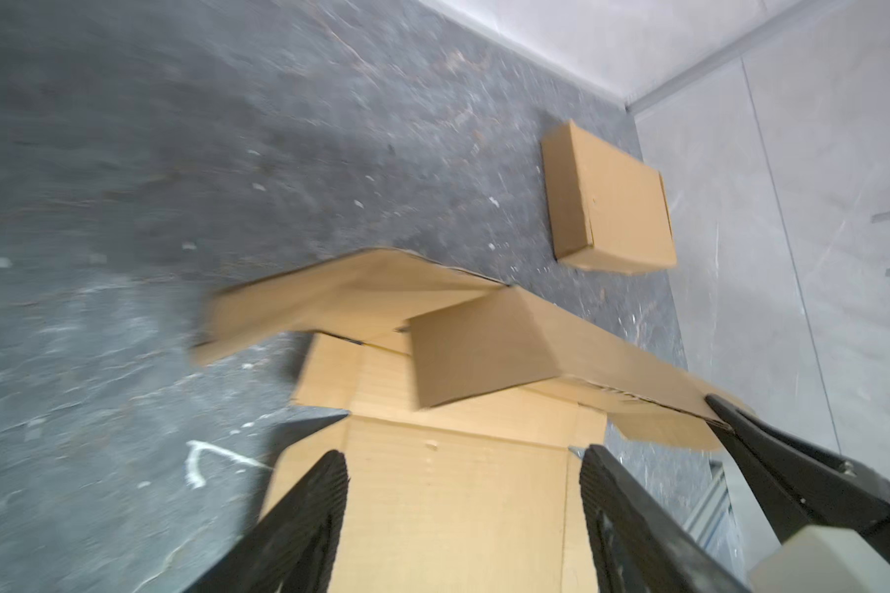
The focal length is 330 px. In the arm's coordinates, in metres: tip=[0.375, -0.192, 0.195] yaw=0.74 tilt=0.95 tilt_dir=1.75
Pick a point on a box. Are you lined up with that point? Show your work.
Box: at (609, 217)
Going straight down, the gripper lands at: (306, 423)
Gap right in the picture ≈ 0.337 m
Gap up in the picture ≈ 0.226 m
Picture right, in the arm's axes = (cos(yaw), sin(yaw)) = (cos(0.74), sin(0.74)) = (0.738, 0.674)
Picture up, in the arm's axes = (-sin(yaw), cos(yaw)) = (-0.674, 0.738)
Move = gap right × picture right + gap up × picture up = 0.337 × (0.738, 0.674) + 0.226 × (-0.674, 0.738) = (0.096, 0.394) m
Target = tip + move = (0.375, -0.192) + (0.096, 0.394) = (0.471, 0.202) m
Length of the move = √(0.096² + 0.394²) = 0.406 m
Lined up (within 0.02 m)? 0.406 ≥ 0.02, so no
